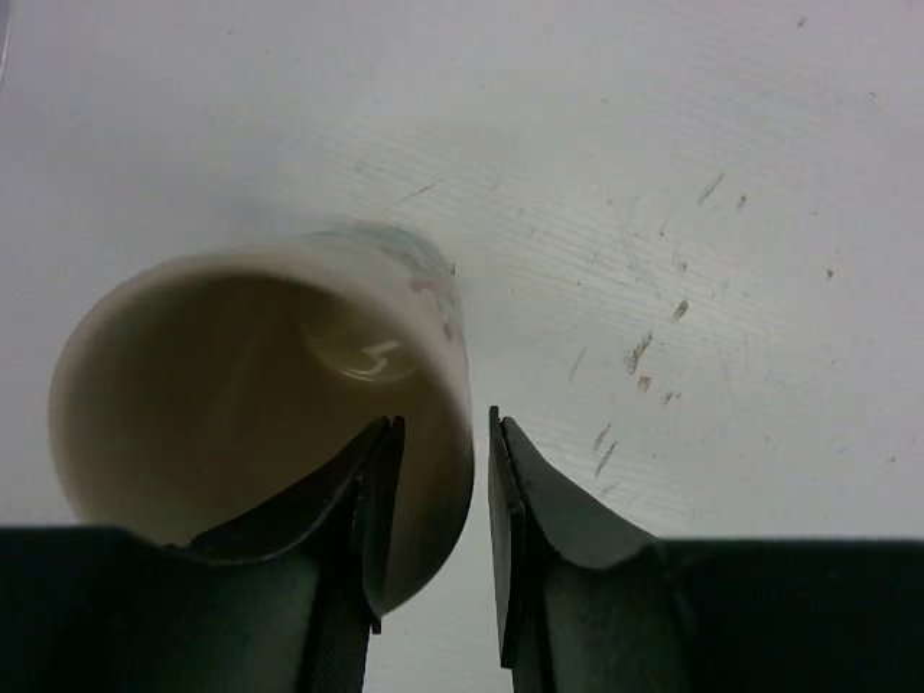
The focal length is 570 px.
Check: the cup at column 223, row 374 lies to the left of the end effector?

Yes.

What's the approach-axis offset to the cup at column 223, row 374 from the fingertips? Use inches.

1.1 inches.

